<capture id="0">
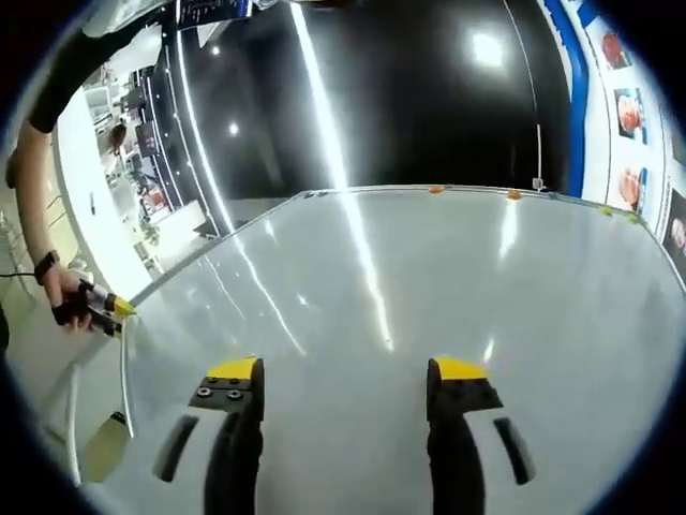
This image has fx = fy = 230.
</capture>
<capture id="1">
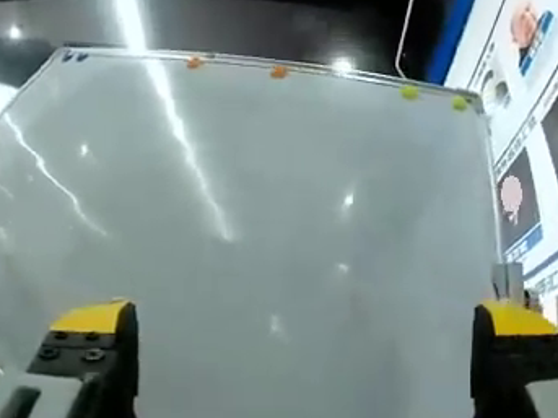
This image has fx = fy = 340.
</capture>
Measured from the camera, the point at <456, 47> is 1.3 m away.
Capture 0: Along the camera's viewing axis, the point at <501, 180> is 1.4 m out.
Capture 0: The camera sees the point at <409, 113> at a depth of 1.5 m.
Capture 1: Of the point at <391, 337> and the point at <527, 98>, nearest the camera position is the point at <391, 337>.
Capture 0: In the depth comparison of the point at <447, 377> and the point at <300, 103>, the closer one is the point at <447, 377>.
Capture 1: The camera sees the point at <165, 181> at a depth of 0.4 m.
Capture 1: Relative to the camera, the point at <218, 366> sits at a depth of 0.3 m.
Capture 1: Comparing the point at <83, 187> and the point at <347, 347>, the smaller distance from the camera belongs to the point at <347, 347>.
